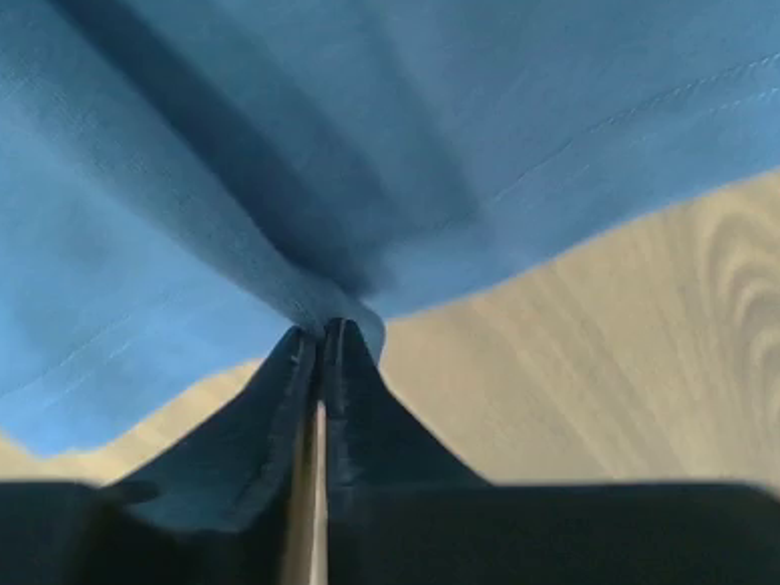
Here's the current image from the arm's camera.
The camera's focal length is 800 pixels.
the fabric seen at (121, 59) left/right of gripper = left
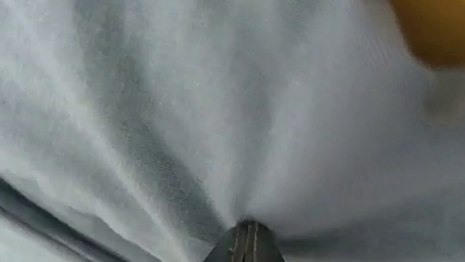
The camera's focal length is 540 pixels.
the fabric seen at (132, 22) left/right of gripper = left
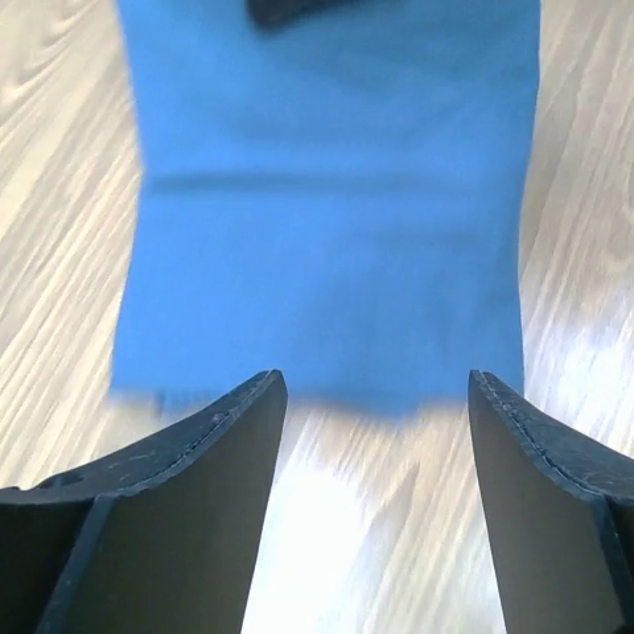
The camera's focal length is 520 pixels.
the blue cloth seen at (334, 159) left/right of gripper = left
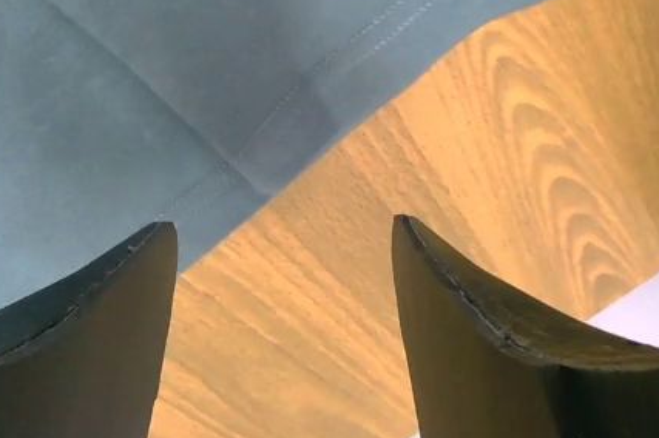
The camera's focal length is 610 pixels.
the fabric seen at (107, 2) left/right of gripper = left
